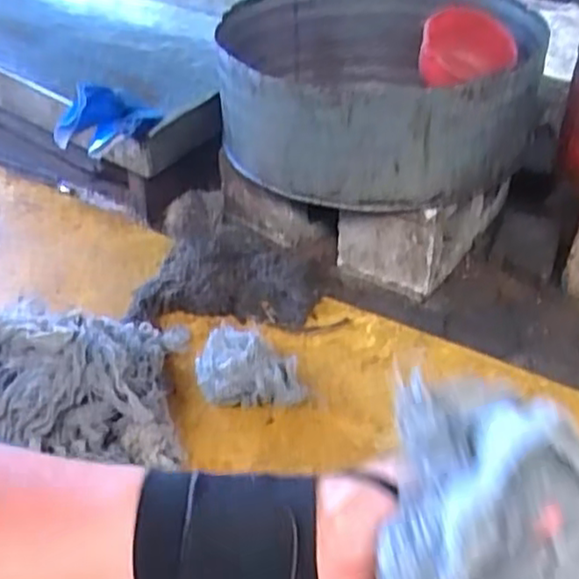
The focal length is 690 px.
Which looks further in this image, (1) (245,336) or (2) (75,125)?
(2) (75,125)

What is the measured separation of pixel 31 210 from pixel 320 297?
681 mm

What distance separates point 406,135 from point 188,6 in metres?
1.077

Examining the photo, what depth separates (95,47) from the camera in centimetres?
179.1

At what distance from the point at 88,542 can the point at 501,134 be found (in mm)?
949

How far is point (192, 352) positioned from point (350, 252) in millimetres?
330

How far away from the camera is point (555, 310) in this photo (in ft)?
3.773

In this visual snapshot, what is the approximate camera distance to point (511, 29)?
127.4cm

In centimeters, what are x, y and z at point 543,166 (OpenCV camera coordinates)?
(56.8, -27.5, 154.7)

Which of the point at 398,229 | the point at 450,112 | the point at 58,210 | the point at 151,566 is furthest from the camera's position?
the point at 58,210

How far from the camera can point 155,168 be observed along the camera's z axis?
1297mm

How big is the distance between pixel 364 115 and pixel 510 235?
43.7cm

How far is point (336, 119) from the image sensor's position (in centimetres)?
101.6

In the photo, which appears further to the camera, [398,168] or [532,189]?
[532,189]

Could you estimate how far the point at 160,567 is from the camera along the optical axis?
0.319 meters

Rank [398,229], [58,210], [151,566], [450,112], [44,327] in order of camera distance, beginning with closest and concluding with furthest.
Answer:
[151,566], [44,327], [450,112], [398,229], [58,210]

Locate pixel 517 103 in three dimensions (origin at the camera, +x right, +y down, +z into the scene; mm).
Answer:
(349, -286, 1065)

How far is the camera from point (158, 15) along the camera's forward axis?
192.0cm

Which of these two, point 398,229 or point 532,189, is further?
point 532,189

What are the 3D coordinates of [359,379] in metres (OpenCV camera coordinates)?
(0.107, 0.138, 1.055)

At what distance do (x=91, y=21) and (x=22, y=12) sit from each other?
323 millimetres

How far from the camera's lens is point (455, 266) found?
1236 millimetres

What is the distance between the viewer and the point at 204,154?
1.322 m
